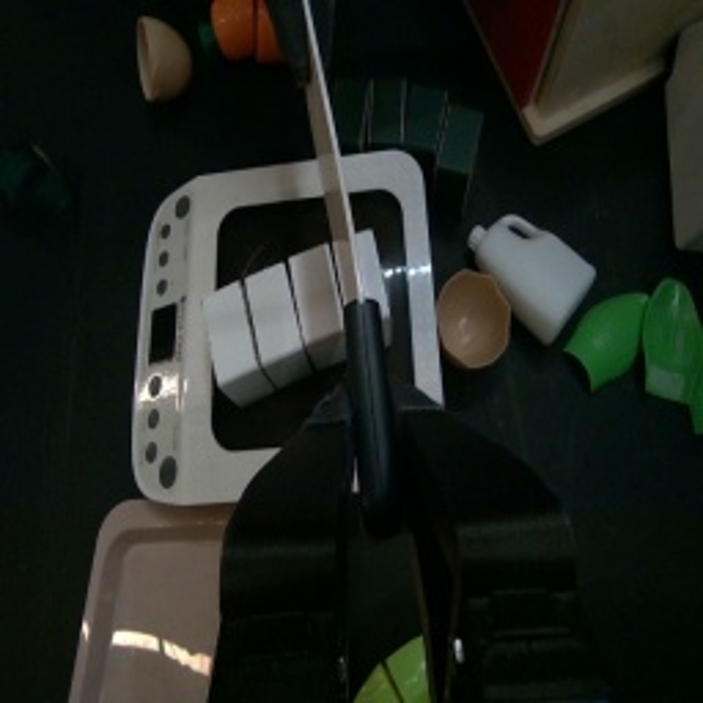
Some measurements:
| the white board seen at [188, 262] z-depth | 271 millimeters |
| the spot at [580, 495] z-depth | 245 millimeters |
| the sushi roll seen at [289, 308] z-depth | 210 millimeters |
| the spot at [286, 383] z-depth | 235 millimeters |
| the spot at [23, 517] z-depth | 279 millimeters |
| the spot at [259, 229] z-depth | 274 millimeters |
